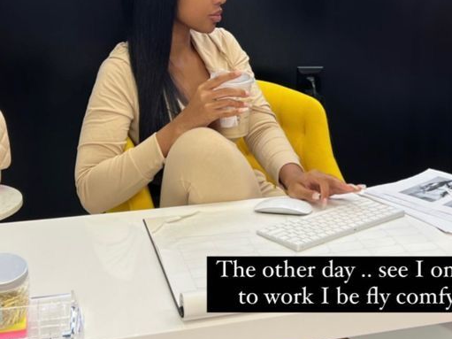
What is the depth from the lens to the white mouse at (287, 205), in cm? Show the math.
Edges: (255, 205), (313, 209)
Real size across the line of sight ≈ 14.7 cm
Size in pixels = sqrt((313 - 255)^2 + (209 - 205)^2) = 58 px
Focal length ≈ 880 px
Depth = focal length * real size / size in pixels = 880 * 14.7 / 58 = 223.0 cm
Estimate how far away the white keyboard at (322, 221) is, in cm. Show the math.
Edges: (258, 234), (403, 213)
Real size across the line of sight ≈ 35.2 cm
Size in pixels = sqrt((403 - 258)^2 + (234 - 213)^2) = 147 px
Depth = focal length * real size / size in pixels = 880 * 35.2 / 147 = 210.7 cm
